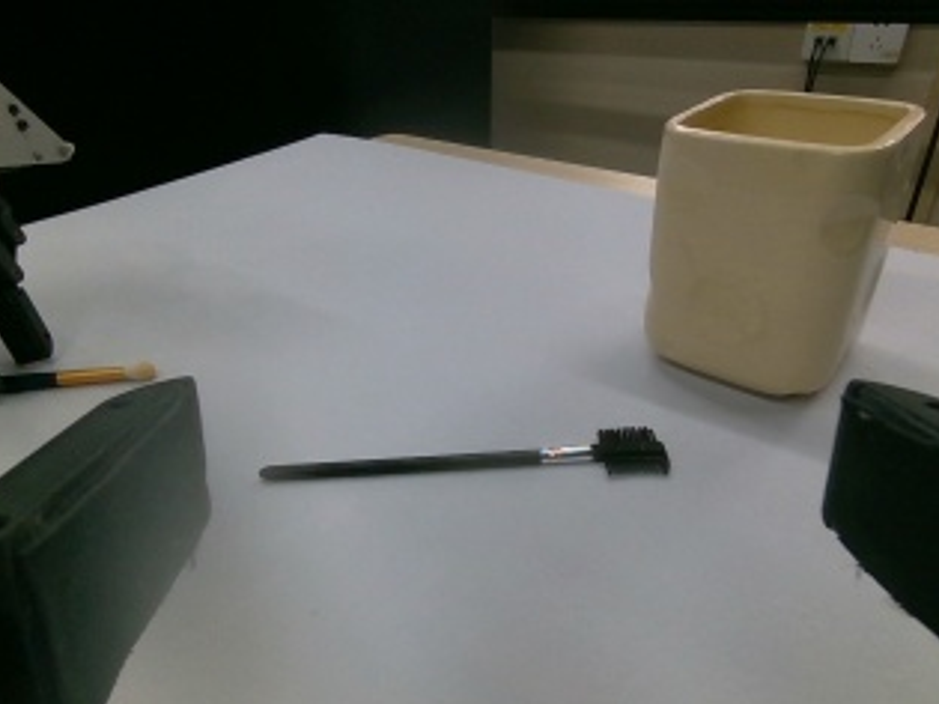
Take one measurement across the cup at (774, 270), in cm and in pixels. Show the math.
Actual size ≈ 13.5 cm
Endpoints: (759, 393), (796, 94)
Apparent size = √((796 − 759)² + (393 − 94)²) = 301 px
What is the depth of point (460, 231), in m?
0.467
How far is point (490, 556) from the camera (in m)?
0.222
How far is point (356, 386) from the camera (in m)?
0.314
